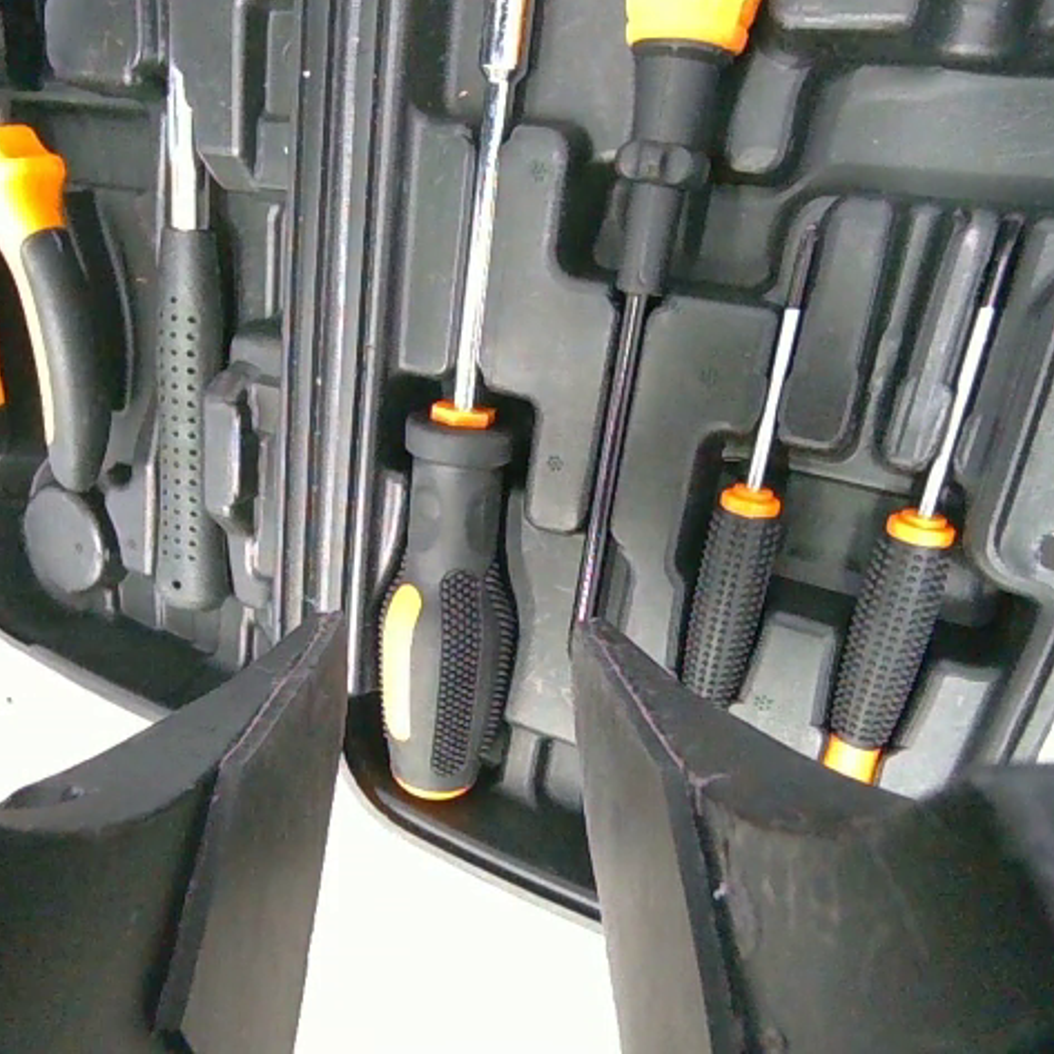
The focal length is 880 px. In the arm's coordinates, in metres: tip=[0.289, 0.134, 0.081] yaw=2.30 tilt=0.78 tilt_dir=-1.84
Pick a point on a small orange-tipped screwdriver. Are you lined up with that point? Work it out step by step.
Small orange-tipped screwdriver: at (899, 602)
Spot straight below the gripper: (567, 562)
Error right in the image ~ 0.066 m
Error up in the image ~ 0.003 m
Image right, in the arm's axes = (cos(yaw), sin(yaw)) = (cos(2.30), sin(2.30)) = (-0.666, 0.746)
Image up, in the arm's axes = (-sin(yaw), cos(yaw)) = (-0.746, -0.666)
Move = error right * image right + error up * image up = 0.066 * (-0.666, 0.746) + 0.003 * (-0.746, -0.666) = (-0.046, 0.047) m
New position = tip + move = (0.289, 0.134) + (-0.046, 0.047) = (0.243, 0.181) m
Distance to move = sqrt((-0.046)**2 + 0.047**2) = 0.066 m
Lined up (within 0.02 m)? 0.066 >= 0.02, so no
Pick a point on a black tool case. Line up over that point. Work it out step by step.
Black tool case: at (905, 116)
Spot straight below the gripper: (567, 562)
Error right in the image ~ 0.057 m
Error up in the image ~ 0.087 m
Image right, in the arm's axes = (cos(yaw), sin(yaw)) = (cos(2.30), sin(2.30)) = (-0.666, 0.746)
Image up, in the arm's axes = (-sin(yaw), cos(yaw)) = (-0.746, -0.666)
Move = error right * image right + error up * image up = 0.057 * (-0.666, 0.746) + 0.087 * (-0.746, -0.666) = (-0.103, -0.015) m
New position = tip + move = (0.289, 0.134) + (-0.103, -0.015) = (0.186, 0.119) m
Distance to move = sqrt((-0.103)**2 + (-0.015)**2) = 0.104 m
Lined up before the move (within 0.02 m)? 0.104 >= 0.02, so no
